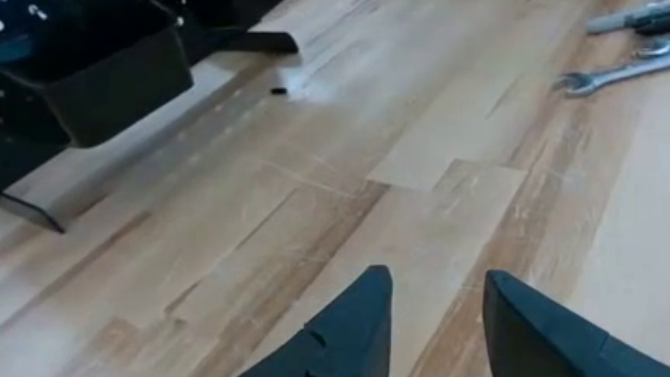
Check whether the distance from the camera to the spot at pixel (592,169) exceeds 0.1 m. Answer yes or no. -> yes
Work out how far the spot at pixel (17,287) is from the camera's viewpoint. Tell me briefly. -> From where the picture was taken, the spot at pixel (17,287) is about 0.312 m away.
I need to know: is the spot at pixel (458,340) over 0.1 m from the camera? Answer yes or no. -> yes
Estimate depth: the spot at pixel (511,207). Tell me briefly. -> The z-distance from the camera to the spot at pixel (511,207) is 0.245 m.
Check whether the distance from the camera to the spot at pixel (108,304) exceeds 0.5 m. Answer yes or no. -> no
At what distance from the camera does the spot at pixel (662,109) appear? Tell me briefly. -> The camera sees the spot at pixel (662,109) at a depth of 0.272 m.
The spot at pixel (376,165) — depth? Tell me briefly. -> From the lens, the spot at pixel (376,165) is about 0.308 m away.
